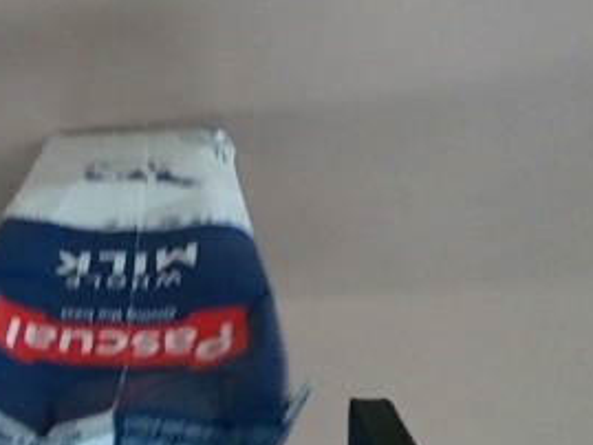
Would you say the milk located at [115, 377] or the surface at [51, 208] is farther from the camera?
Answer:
The surface at [51, 208]
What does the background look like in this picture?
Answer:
It's a plain, pale greyish-beige surface with soft, blurry shading.
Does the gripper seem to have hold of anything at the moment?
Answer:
No, the dark tip at the bottom edge doesn't appear to be holding or touching anything.
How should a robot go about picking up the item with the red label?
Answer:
Grip it gently but firmly around its sides, so that it isn't crushed and doesn't leak.
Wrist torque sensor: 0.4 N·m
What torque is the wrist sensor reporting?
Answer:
The wrist sensor is reporting a torque of 0.4 N·m.
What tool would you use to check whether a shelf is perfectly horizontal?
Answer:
A spirit level
